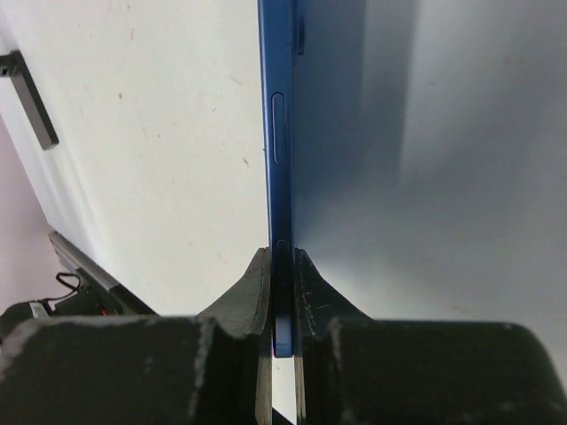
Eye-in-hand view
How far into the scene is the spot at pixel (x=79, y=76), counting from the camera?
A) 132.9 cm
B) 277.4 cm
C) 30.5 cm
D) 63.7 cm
C) 30.5 cm

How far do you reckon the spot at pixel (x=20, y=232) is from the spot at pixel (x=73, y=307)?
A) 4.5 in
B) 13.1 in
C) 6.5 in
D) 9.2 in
B) 13.1 in

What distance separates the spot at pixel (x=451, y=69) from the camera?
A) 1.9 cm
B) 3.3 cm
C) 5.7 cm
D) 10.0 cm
D) 10.0 cm

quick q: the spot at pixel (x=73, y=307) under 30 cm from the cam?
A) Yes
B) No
B) No

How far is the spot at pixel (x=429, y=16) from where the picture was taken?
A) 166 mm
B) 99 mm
B) 99 mm

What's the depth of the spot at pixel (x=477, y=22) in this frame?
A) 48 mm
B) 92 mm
B) 92 mm

